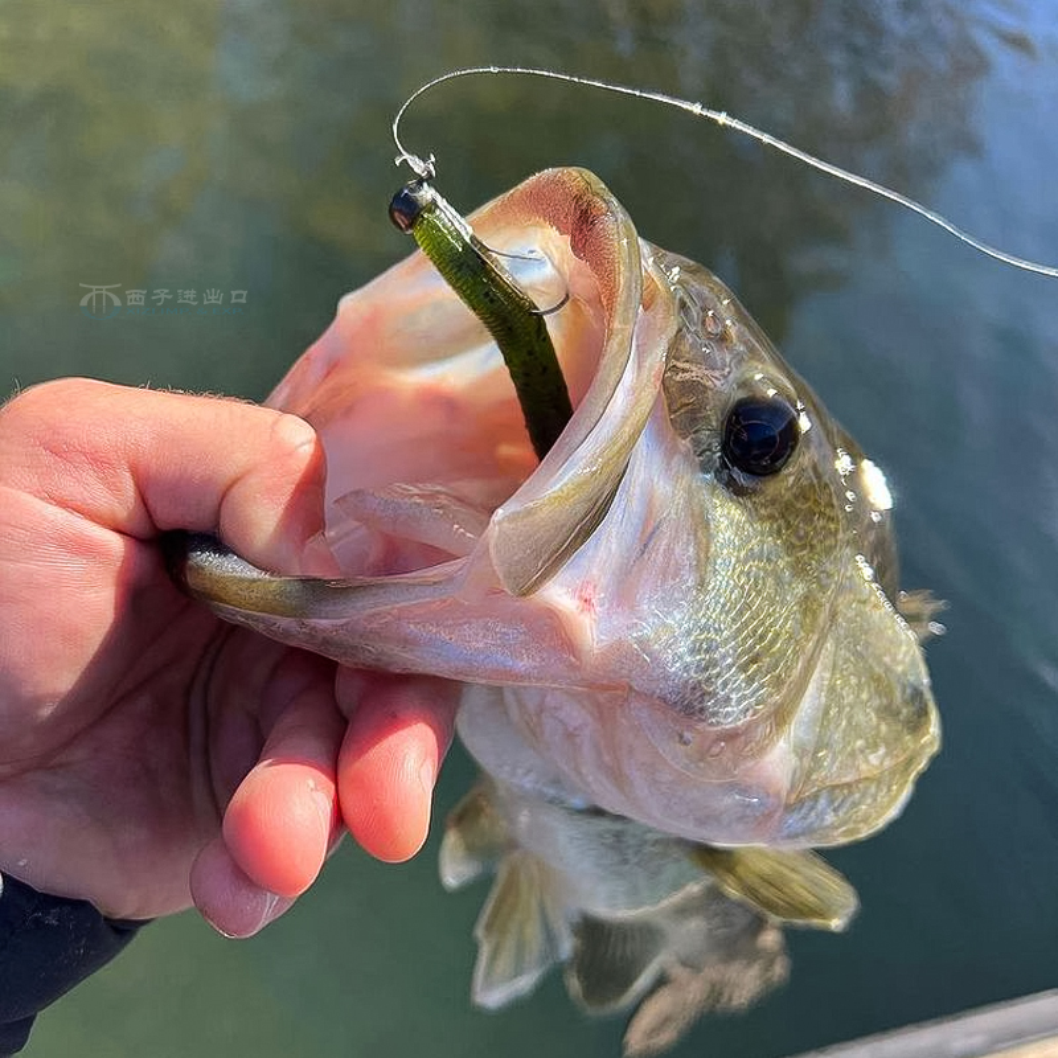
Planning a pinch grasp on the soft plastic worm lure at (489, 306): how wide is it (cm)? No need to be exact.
1 centimetre
